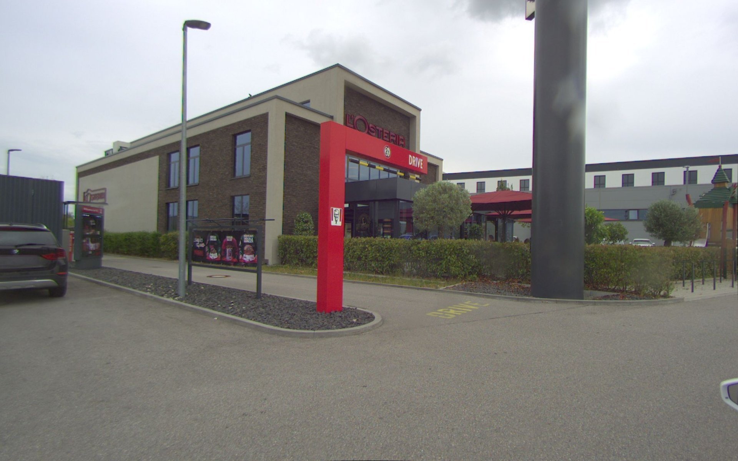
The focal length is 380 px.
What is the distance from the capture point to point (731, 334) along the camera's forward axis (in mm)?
5665

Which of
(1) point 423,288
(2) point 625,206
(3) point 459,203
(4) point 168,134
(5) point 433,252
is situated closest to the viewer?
(1) point 423,288

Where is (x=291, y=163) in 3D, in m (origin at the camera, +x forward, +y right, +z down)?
(17.35, -3.66, -3.08)

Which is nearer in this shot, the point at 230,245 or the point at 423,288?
the point at 230,245

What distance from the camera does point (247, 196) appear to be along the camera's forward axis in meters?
17.2

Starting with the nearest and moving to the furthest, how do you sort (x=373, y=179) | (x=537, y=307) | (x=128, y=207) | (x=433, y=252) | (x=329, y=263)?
(x=329, y=263) < (x=537, y=307) < (x=433, y=252) < (x=373, y=179) < (x=128, y=207)

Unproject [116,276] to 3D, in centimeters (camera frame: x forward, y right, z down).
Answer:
(1101, -743, 120)

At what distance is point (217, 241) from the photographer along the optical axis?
30.4 feet

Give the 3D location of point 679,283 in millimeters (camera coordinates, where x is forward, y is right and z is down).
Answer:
(11324, 9203, 1437)

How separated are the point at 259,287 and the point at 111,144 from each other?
3266cm

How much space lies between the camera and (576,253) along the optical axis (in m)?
9.09

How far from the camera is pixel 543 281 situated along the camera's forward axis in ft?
30.3

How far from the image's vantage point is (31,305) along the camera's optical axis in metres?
7.00

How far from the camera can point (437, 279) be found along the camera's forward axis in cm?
1073

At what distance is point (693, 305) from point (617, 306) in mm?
1698

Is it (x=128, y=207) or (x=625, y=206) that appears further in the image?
(x=625, y=206)

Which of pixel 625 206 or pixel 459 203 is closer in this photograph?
pixel 459 203

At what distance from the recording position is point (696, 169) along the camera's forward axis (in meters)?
59.9

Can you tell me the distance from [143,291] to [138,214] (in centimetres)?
1986

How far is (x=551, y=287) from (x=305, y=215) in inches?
423

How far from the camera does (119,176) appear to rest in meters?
27.3

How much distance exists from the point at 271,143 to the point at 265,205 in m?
2.55

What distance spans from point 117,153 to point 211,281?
76.5 feet
